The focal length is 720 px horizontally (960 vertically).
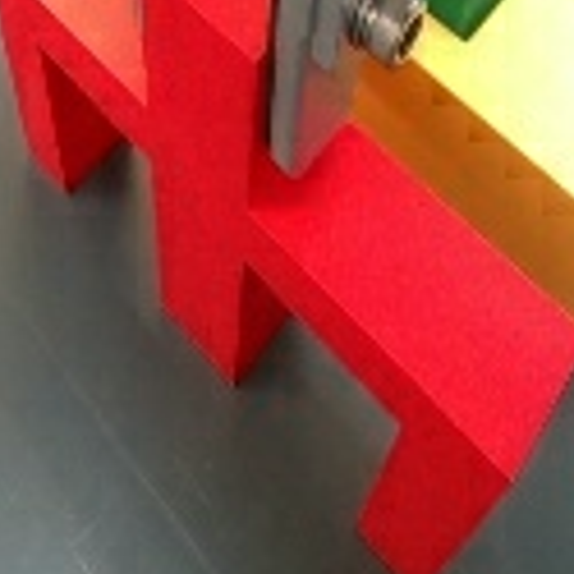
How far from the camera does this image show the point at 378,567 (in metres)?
0.192

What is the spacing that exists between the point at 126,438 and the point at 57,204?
0.210 feet

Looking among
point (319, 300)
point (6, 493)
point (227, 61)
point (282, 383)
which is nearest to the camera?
point (227, 61)

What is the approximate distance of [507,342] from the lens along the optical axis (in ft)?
0.499

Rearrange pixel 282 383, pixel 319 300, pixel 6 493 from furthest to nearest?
1. pixel 282 383
2. pixel 6 493
3. pixel 319 300

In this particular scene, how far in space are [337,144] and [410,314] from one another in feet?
0.116

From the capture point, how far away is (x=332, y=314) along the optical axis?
0.512ft

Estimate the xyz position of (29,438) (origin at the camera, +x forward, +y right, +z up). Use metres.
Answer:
(0.193, -0.071, -0.031)

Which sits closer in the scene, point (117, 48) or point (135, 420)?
point (117, 48)

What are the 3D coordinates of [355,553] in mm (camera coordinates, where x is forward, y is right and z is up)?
(193, 17, -51)

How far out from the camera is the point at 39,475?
0.190m

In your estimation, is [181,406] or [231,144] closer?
[231,144]

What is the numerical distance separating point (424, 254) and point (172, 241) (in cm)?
7.2

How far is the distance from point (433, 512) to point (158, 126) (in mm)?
92

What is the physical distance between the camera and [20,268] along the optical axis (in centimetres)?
21.2

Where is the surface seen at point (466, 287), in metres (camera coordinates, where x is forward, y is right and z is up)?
(0.156, 0.037, 0.000)

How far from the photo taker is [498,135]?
18.1cm

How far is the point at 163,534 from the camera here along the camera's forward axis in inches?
7.41

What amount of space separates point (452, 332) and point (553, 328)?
0.069 feet

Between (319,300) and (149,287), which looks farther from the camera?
(149,287)

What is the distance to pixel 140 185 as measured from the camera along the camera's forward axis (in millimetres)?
228

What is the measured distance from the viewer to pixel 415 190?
0.540 ft

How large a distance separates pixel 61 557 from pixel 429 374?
0.330 feet
